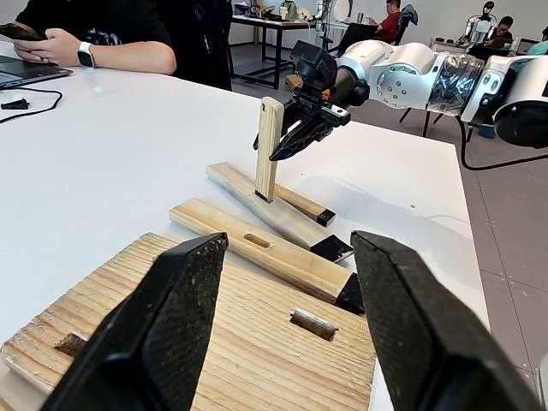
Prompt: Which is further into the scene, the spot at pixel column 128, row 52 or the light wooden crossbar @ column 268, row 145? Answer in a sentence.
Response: Of the spot at pixel column 128, row 52 and the light wooden crossbar @ column 268, row 145, the more distant from the viewpoint is the spot at pixel column 128, row 52.

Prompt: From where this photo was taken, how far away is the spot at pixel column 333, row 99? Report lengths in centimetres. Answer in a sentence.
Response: Seen from the camera, the spot at pixel column 333, row 99 lies at a depth of 30 centimetres.

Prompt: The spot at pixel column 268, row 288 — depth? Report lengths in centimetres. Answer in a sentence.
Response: The spot at pixel column 268, row 288 appears at a camera distance of 23 centimetres.

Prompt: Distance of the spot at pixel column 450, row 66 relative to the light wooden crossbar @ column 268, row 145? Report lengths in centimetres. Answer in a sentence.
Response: Taking depth into account, the light wooden crossbar @ column 268, row 145 and the spot at pixel column 450, row 66 are 22 centimetres apart.

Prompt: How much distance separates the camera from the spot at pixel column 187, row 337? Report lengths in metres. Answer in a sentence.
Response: The distance between the lens and the spot at pixel column 187, row 337 is 0.07 metres.

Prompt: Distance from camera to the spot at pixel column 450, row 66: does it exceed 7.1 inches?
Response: yes

